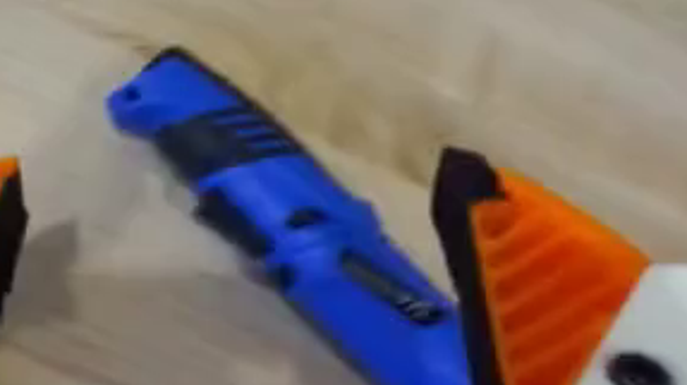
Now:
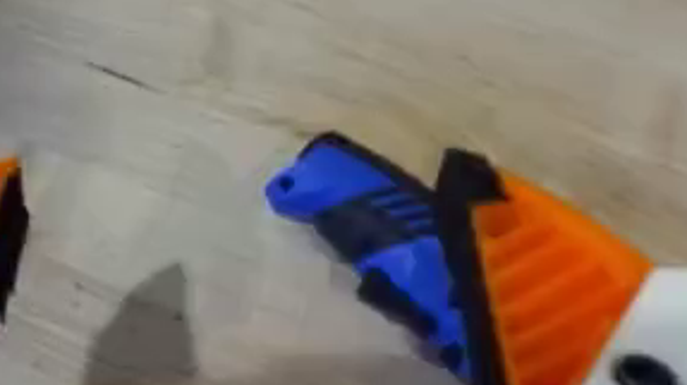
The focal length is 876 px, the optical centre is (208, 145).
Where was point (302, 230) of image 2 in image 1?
[139, 146]
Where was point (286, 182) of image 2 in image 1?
[131, 97]
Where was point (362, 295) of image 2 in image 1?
[198, 216]
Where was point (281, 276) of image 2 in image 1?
[111, 195]
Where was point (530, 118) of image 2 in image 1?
[364, 53]
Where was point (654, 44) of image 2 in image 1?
out of view
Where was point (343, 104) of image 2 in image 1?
[186, 22]
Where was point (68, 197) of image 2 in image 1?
out of view
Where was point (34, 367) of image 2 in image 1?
out of view
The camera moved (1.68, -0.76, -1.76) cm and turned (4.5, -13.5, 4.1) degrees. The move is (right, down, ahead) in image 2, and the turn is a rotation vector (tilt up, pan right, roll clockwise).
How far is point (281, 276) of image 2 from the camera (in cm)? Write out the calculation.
Match in image 1: (111, 195)
Lens distortion: small
With the camera's turn undone = (111, 195) rotated by (-4.5, 13.5, -4.1) degrees = (325, 264)
Disparity in x = 325 - 281 = 44 px
Pixels from centre = 325 - 208 = 117 px
Depth = (focal length × move right - pixels from centre × move ahead) / disparity = (876 × 1.68 - 117 × (-1.76)) / 44 = (1471.68 - (-205.92)) / 44 = 1677.6 / 44 = 38.1 cm
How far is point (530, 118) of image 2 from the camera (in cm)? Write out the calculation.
Match in image 1: (364, 53)
Lens distortion: small
With the camera's turn undone = (364, 53) rotated by (-4.5, 13.5, -4.1) degrees = (584, 99)
Disparity in x = 584 - 530 = 54 px
Pixels from centre = 584 - 208 = 376 px
Depth = (focal length × move right - pixels from centre × move ahead) / disparity = (876 × 1.68 - 376 × (-1.76)) / 54 = (1471.68 - (-661.76)) / 54 = 2133.44 / 54 = 39.5 cm
